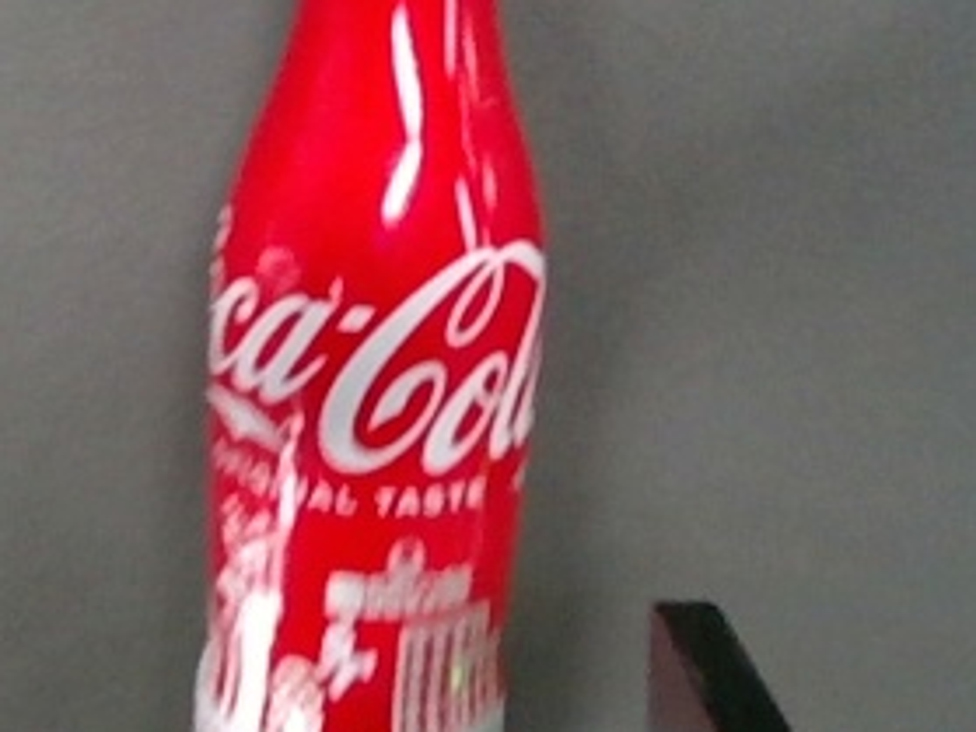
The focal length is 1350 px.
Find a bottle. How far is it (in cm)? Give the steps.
Pixel: (369, 415)
Endpoints: (208, 344), (540, 359)
Span in the image = √((540 − 208)² + (359 − 344)²) = 332 px
Real span ≈ 4.8 cm
Depth = focal length × real span / span in the image = 1350 × 4.8 / 332 = 19.5 cm
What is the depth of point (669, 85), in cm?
23.1
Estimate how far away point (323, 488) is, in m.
0.185
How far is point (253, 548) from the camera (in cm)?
19.3
